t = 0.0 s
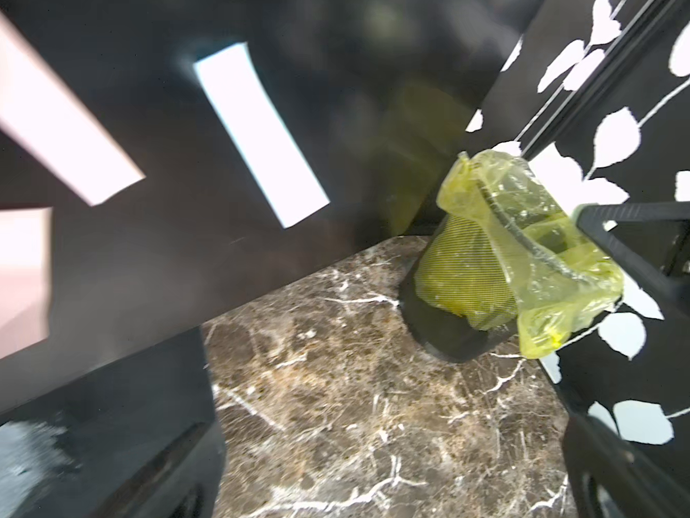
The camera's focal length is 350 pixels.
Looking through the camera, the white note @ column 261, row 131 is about 152 millimeters away.
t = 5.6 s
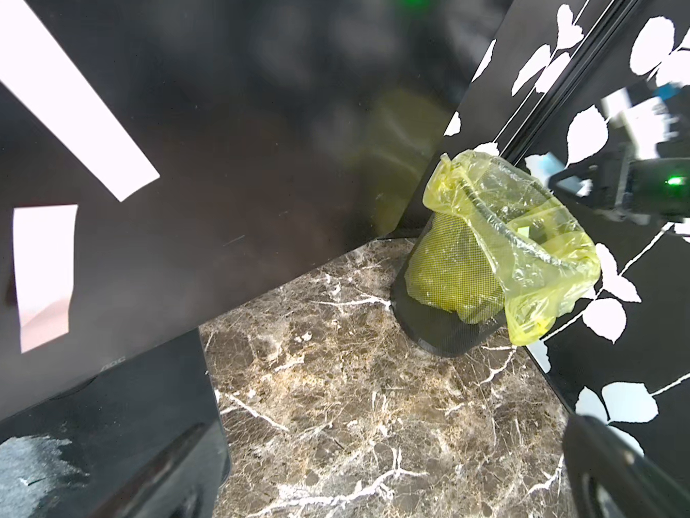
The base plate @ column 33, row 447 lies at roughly 357 millimeters from the camera.
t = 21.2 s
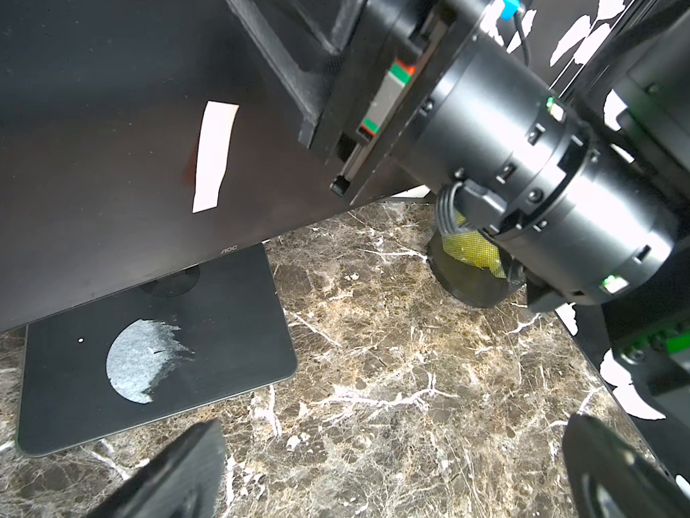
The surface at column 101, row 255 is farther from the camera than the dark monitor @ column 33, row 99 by 85 millimeters.
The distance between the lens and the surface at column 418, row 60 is 95 millimeters.
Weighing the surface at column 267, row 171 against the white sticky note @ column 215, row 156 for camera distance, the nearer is the white sticky note @ column 215, row 156.
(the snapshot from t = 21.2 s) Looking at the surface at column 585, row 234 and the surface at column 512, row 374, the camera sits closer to the surface at column 585, row 234.
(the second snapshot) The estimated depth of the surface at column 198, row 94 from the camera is 162 millimeters.
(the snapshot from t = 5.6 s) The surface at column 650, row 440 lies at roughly 584 millimeters from the camera.
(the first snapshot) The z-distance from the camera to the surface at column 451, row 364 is 584 millimeters.
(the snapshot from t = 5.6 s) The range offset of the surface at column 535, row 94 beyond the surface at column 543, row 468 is 113 millimeters.
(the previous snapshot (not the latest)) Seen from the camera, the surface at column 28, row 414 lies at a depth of 371 millimeters.
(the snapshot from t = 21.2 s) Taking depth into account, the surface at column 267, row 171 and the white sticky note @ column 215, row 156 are 46 millimeters apart.
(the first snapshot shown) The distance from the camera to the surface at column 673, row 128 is 507 millimeters.
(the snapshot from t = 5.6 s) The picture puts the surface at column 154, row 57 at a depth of 141 millimeters.
